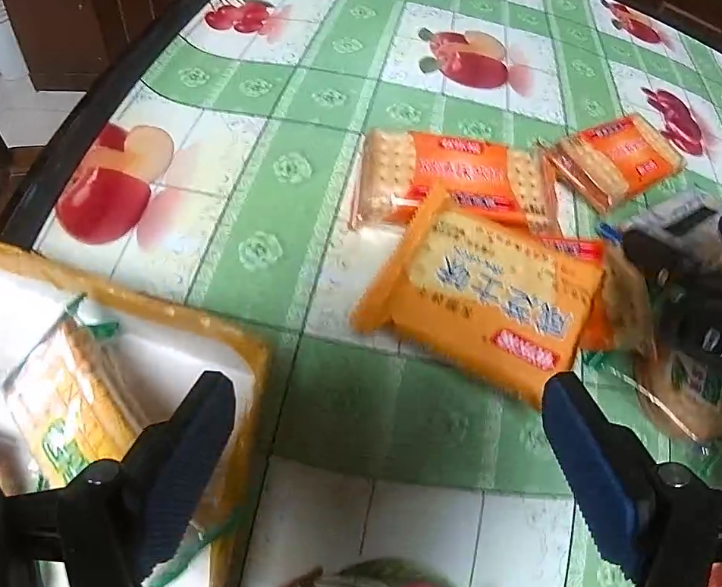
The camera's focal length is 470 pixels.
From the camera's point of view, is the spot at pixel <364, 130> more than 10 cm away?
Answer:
Yes.
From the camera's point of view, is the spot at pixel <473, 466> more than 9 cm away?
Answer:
Yes.
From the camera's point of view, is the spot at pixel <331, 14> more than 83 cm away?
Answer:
No.
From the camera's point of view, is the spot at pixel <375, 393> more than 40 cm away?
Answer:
No.
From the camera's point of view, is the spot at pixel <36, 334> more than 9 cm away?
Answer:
Yes.
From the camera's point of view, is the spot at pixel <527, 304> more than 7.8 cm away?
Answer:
Yes.
